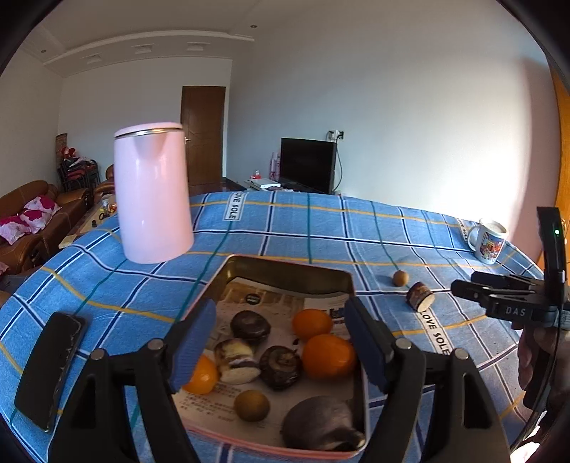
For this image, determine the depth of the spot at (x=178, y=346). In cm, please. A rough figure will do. 7 cm, roughly.
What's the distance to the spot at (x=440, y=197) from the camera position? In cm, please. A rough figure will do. I'd estimate 103 cm.
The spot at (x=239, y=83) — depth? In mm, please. Roughly 3079 mm from the viewpoint.
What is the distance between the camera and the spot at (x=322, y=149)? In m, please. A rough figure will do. Depth: 1.60 m.
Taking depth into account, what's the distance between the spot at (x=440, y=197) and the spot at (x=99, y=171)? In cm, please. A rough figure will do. It's about 465 cm.
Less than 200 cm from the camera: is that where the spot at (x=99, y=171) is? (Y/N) N
